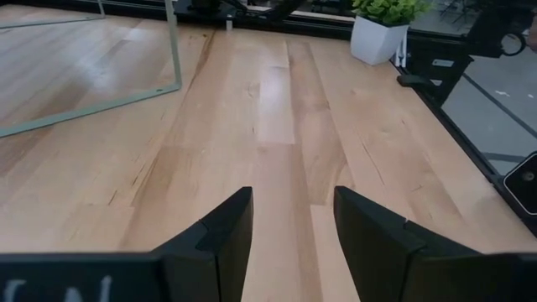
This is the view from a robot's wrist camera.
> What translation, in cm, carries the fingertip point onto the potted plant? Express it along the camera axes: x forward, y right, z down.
(31.1, 16.8, -23.3)
